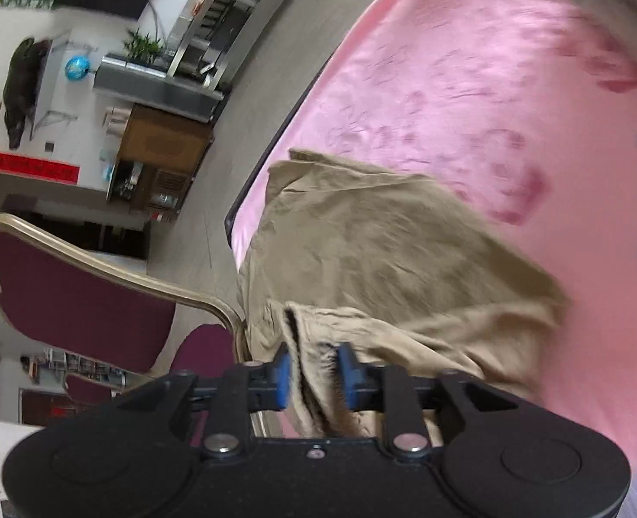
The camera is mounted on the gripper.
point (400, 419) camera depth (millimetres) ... 63
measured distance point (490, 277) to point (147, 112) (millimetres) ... 2267
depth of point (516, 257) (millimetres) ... 178
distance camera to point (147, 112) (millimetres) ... 1789
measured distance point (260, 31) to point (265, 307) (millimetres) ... 2130
